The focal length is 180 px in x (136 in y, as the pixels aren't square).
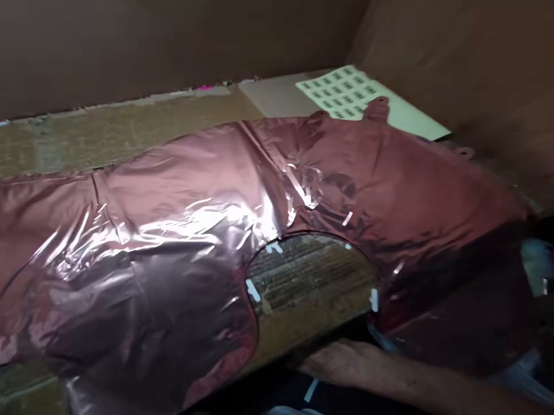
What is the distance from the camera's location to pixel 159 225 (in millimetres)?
238

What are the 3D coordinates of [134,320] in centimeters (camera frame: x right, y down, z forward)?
(-15.1, 15.8, 18.6)

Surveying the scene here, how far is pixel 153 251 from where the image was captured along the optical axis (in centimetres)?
22.3

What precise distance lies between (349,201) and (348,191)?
22 mm

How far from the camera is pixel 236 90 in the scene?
0.38 m

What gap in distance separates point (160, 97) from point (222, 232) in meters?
0.38

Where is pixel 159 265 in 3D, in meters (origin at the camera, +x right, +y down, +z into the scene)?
(-0.143, 0.093, 0.216)

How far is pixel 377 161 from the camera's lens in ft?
1.04

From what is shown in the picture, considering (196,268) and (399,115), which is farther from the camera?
(399,115)

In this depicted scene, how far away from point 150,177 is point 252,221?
0.18 meters

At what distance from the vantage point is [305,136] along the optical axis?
1.100ft

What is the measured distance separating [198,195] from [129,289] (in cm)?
16.7

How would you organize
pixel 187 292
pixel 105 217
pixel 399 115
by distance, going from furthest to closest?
pixel 399 115, pixel 105 217, pixel 187 292

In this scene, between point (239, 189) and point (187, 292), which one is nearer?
point (187, 292)

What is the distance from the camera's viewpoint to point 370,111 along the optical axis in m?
0.37

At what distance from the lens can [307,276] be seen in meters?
0.23

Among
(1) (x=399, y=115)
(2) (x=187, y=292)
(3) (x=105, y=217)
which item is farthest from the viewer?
(1) (x=399, y=115)

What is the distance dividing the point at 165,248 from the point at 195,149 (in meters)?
0.20

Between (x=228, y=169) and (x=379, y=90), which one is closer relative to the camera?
(x=228, y=169)

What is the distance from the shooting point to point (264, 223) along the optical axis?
9.79 inches

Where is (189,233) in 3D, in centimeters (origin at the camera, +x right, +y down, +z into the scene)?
(-11.6, 4.5, 23.6)

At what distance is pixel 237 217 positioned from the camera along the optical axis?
249 mm

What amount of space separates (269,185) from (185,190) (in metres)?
0.12
